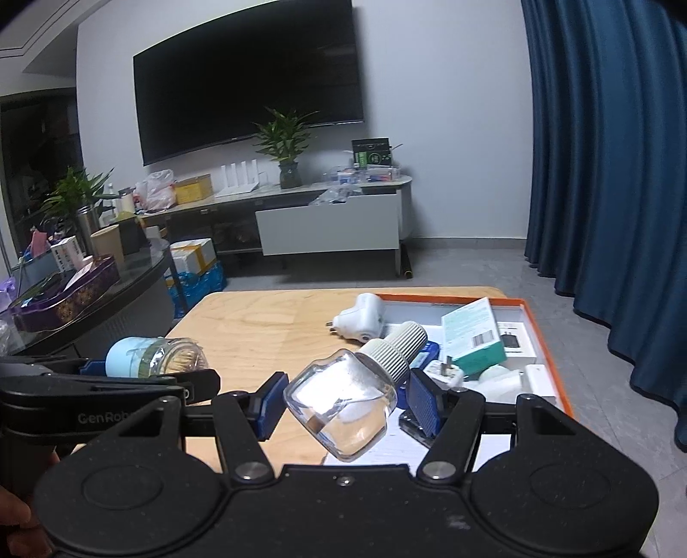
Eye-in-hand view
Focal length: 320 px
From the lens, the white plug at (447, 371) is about 11.2 inches away.
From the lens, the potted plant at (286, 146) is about 50.5 inches away.
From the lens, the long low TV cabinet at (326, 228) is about 48.5 inches away.
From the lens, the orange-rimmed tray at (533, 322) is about 13.1 inches away.
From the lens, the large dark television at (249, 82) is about 50.2 inches away.
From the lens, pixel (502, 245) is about 64.1 inches away.
